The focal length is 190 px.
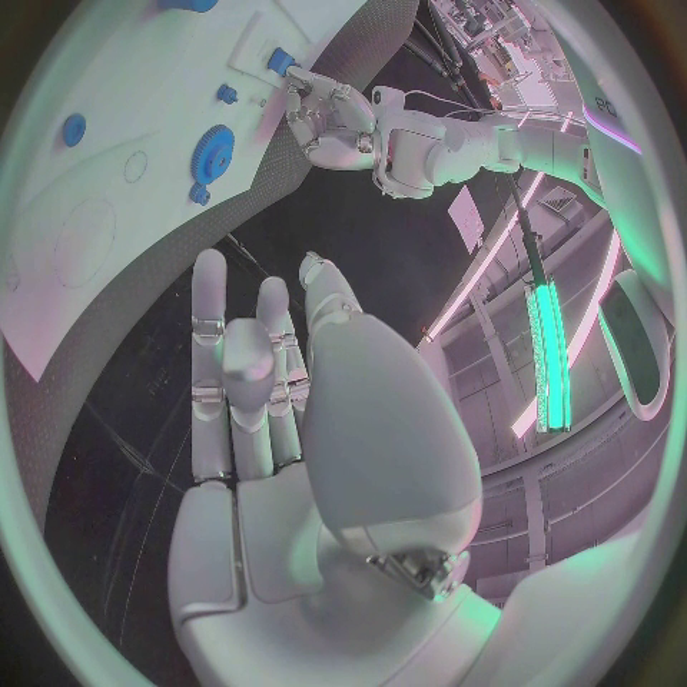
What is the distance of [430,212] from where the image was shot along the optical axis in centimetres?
89.7

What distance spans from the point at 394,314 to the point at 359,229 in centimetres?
44.2

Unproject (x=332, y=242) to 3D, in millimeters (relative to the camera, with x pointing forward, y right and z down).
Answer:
(920, -20, -406)

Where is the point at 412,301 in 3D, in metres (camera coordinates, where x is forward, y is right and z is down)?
(1.094, 0.456, -0.202)

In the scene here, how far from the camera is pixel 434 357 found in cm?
264.8

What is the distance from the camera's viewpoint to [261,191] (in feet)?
1.23

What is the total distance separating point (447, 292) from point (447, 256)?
188 mm

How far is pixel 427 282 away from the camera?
1.06 metres

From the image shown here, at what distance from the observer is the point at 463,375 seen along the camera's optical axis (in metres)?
2.57

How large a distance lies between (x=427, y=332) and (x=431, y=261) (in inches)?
14.38

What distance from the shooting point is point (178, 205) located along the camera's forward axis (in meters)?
0.16

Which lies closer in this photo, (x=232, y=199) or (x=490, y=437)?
(x=232, y=199)

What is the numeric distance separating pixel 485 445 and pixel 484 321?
130.5 centimetres

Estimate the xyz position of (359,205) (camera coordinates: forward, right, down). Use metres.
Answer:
(0.853, 0.114, -0.543)

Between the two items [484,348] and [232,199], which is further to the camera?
[484,348]

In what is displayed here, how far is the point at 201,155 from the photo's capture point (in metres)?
0.14

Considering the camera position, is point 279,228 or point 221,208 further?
point 279,228

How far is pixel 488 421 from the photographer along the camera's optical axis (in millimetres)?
2003

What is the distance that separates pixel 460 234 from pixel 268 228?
42.93 inches

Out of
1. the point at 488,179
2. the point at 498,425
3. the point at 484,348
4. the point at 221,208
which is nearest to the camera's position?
the point at 221,208

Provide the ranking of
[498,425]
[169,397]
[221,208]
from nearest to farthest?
[221,208] → [169,397] → [498,425]

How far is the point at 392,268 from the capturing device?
1002mm

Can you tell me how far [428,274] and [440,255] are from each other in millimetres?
117
